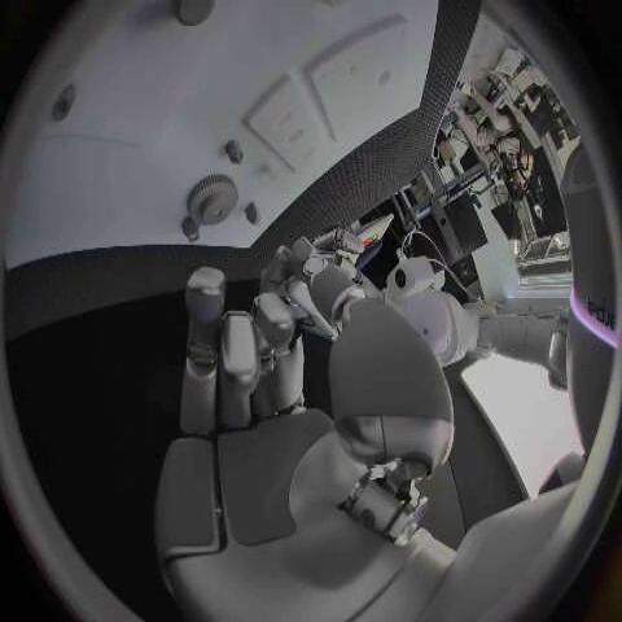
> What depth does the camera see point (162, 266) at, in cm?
~20.9 cm.
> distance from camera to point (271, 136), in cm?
~14.0 cm.
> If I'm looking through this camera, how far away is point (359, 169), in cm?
~29.4 cm.
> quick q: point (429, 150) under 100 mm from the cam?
Nope.
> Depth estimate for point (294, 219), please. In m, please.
~0.358 m.
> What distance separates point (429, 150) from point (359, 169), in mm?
~252 mm.
